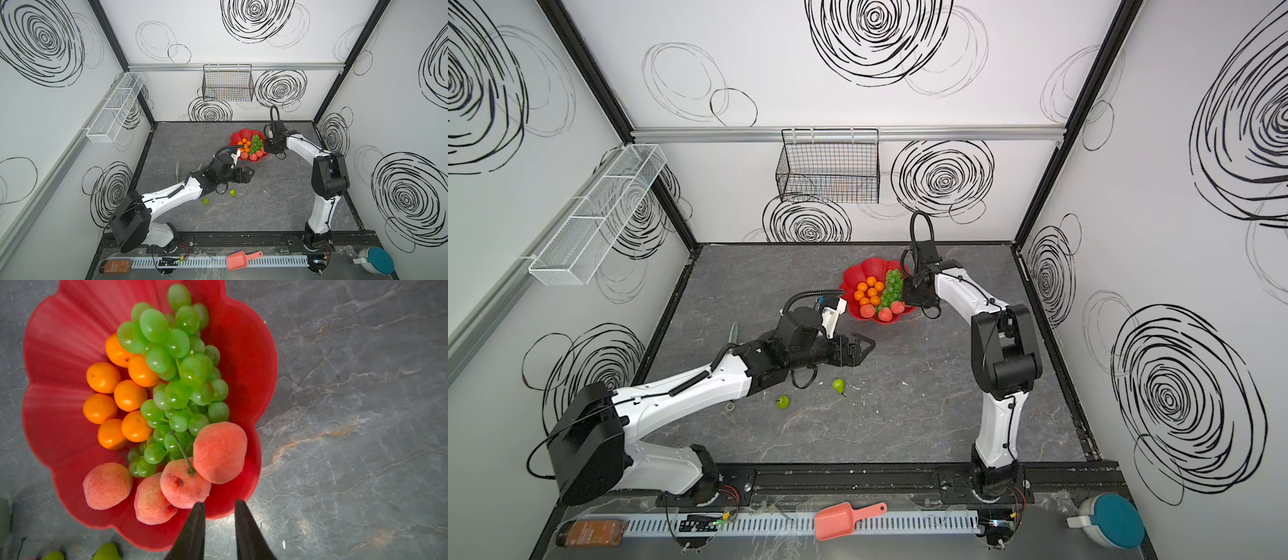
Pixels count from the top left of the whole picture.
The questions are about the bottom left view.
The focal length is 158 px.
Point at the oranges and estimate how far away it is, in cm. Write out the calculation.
Location: (131, 395)
Opposite edges: (121, 409), (136, 384)
Apparent span = √((136 - 121)² + (409 - 384)²) = 29 px
Physical span ≈ 3.0 cm
Depth = focal length × physical span / apparent span = 158 × 3.0 / 29 = 16.3 cm
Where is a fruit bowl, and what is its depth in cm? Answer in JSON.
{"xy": [60, 352], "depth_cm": 16.9}
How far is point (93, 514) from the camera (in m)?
0.16
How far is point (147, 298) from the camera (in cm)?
15.2
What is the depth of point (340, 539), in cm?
15.2
